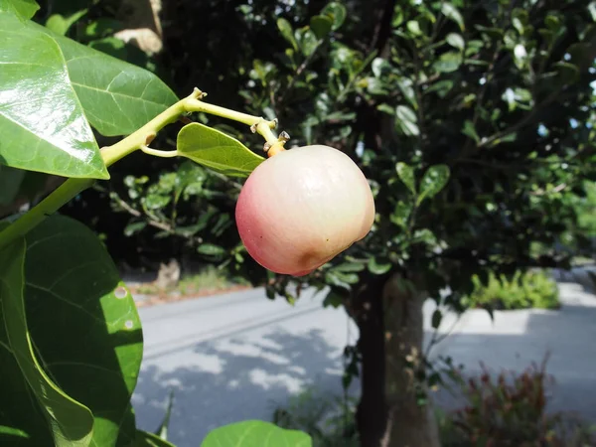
For a two-finger grasp, how wide is the pink and white fruit seen at [303, 209]? Answer in a sentence. -> The estimated width of the pink and white fruit seen at [303, 209] is 1.4 inches.
I need the width of the small leaf seen at [217, 150]. Answer in a sentence. -> The small leaf seen at [217, 150] is approximately 0.4 inches in width.
Estimate how far the pink and white fruit seen at [303, 209] lies from the fruit stem seen at [232, 115] in the physical scene. Answer in a sentence. -> The Euclidean distance from the fruit stem seen at [232, 115] to the pink and white fruit seen at [303, 209] measures 1.1 inches.
Camera-wise, the pink and white fruit seen at [303, 209] or the green leaf seen at [112, 88], which is closer? Answer in a sentence. -> Checking the pink and white fruit seen at [303, 209] against the green leaf seen at [112, 88], the one with less depth is the pink and white fruit.
Judging from the image, how far is the green leaf seen at [112, 88] from the small leaf seen at [217, 150]? Answer in a sentence. -> A string stretched from the green leaf seen at [112, 88] to the small leaf seen at [217, 150] would measure 1.9 inches.
